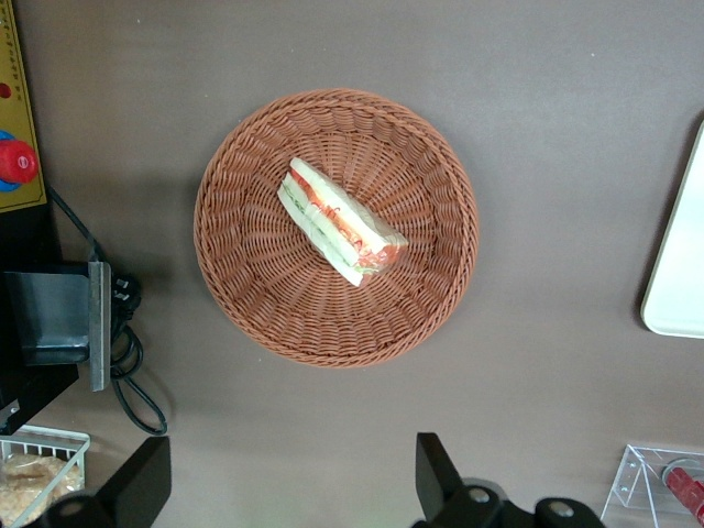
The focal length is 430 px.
**Depth-wise, which is further back, the tray seen at x=678, y=275 or the spot at x=623, y=51? Answer in a sentence.**
My answer is the tray seen at x=678, y=275.

**Find the depth of the basket seen at x=254, y=298. Roughly is fine. Tell me briefly.**
Close to 49 cm.

**distance the spot at x=144, y=408 and the sandwich seen at x=338, y=220
Roughly is fine. Tell me briefly.**
Roughly 41 cm.

**Quick one: the spot at x=451, y=363 nearer the lens than the sandwich seen at x=338, y=220? (Y/N)**
N

